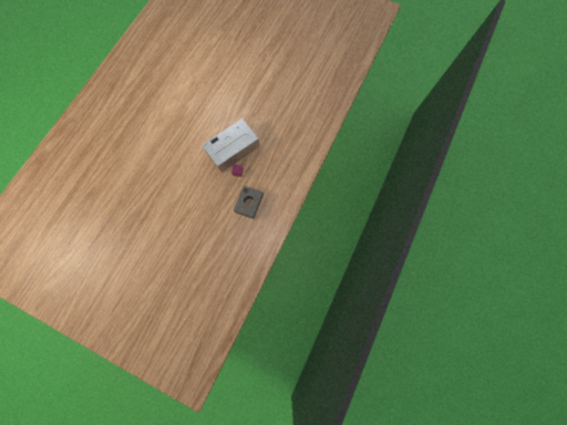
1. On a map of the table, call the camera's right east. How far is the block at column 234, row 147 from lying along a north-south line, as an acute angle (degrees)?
53 deg
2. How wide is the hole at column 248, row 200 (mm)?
37 mm
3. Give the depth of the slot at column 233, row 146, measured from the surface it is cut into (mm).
4 mm
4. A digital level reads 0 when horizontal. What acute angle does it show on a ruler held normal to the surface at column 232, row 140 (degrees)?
85 deg
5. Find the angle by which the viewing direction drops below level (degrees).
76 deg
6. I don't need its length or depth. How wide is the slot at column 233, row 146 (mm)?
34 mm
